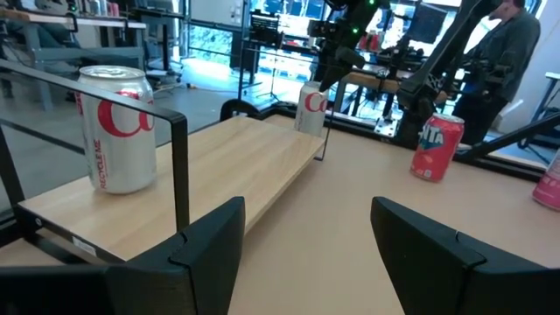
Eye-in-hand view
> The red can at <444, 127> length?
124 millimetres
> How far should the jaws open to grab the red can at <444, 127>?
66 millimetres
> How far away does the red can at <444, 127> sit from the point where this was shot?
510 millimetres
